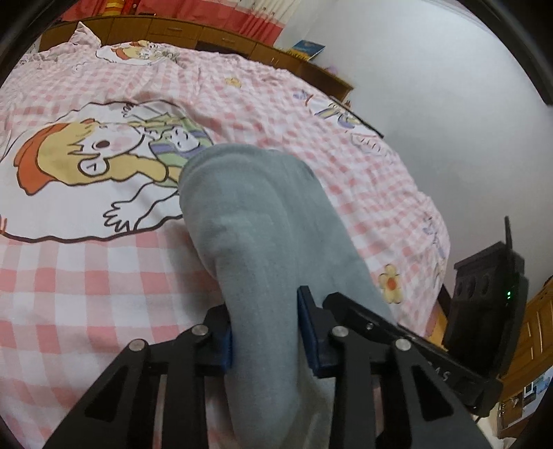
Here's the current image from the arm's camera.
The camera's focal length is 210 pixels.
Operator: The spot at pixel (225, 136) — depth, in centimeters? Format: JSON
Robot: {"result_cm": 27.6}
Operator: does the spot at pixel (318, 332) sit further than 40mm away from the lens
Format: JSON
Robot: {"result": true}
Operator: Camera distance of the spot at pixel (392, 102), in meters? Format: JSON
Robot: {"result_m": 1.450}
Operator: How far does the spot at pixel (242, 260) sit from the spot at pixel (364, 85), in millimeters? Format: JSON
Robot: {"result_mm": 2382}
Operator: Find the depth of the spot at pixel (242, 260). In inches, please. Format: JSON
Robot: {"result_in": 3.7}
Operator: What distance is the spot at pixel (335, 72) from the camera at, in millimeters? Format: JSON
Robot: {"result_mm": 1764}
